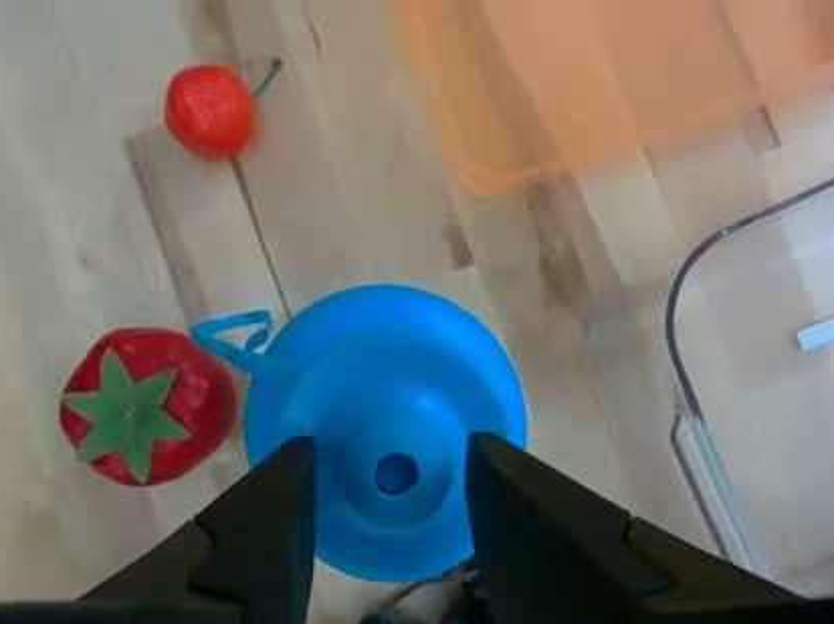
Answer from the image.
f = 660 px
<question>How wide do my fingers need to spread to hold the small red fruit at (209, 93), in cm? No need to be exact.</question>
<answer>4</answer>
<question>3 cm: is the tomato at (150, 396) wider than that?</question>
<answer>yes</answer>
